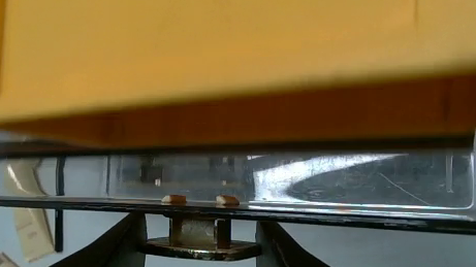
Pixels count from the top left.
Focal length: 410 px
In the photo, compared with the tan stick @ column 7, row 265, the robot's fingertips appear higher.
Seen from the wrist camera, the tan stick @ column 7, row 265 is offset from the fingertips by 0.26 m to the left.
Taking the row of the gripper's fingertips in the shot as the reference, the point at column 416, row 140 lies above it.
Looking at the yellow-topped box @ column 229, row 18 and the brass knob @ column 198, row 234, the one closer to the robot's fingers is the brass knob.
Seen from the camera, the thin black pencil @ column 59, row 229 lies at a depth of 0.47 m.
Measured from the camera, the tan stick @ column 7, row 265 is 0.50 m away.
